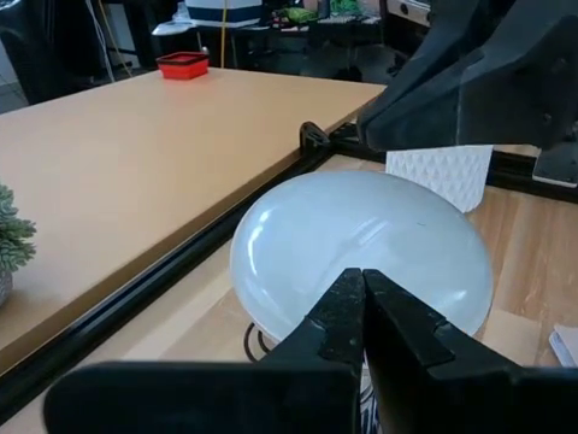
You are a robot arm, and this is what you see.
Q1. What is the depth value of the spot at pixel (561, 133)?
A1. 14.2 cm.

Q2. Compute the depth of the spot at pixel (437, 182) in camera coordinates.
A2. 41.6 cm.

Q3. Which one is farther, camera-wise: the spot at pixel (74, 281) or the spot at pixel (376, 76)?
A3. The spot at pixel (376, 76).

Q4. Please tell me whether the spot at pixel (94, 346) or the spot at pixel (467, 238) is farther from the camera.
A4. The spot at pixel (94, 346).

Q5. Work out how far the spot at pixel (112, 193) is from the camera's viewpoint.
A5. 56.1 cm.

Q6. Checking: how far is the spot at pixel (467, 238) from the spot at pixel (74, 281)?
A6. 39.0 cm.

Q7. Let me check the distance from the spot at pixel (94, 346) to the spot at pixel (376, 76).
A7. 199.6 cm.

